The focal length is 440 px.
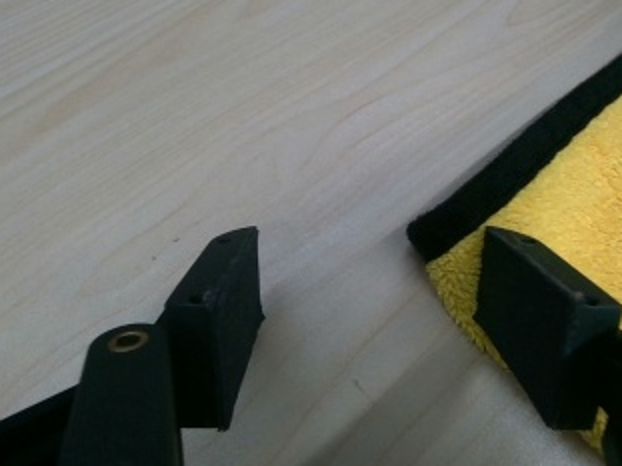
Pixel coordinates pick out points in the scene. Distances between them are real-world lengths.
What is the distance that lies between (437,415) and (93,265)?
10.0cm

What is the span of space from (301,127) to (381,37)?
50mm

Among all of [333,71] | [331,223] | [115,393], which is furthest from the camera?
[333,71]

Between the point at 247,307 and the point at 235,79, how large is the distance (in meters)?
0.10

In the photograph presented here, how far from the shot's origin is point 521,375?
78mm

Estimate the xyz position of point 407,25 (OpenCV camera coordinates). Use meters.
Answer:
(0.036, -0.077, 0.158)

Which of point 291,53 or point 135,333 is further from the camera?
point 291,53

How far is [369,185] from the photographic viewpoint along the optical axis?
129 millimetres

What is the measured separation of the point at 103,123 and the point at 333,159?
0.258ft

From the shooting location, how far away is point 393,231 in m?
0.12

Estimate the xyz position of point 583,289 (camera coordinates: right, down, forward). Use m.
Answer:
(0.043, 0.009, 0.066)

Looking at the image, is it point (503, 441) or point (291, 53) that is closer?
point (503, 441)

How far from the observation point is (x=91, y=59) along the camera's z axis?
16.2cm

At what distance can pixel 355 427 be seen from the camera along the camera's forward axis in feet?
0.33

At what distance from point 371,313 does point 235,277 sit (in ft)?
0.15

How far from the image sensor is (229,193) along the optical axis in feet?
0.43

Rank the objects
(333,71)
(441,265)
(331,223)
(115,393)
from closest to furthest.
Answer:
1. (115,393)
2. (441,265)
3. (331,223)
4. (333,71)

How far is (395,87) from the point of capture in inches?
5.73

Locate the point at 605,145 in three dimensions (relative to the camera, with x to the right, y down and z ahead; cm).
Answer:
(7.6, -2.3, 10.7)

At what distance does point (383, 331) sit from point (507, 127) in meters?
0.08

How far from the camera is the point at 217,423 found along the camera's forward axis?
73mm

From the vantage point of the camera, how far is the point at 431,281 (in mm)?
109

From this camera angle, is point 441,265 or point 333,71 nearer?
point 441,265
